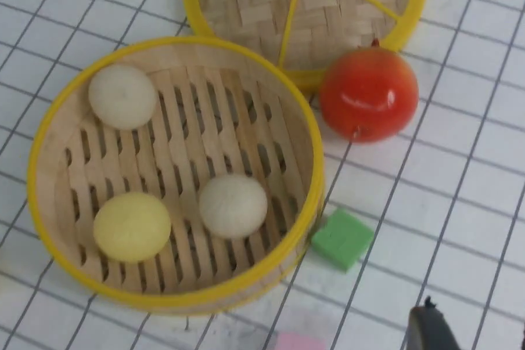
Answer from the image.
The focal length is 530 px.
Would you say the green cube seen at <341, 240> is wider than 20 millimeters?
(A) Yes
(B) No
(A) Yes
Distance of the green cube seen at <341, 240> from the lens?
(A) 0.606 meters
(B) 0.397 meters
(B) 0.397 meters
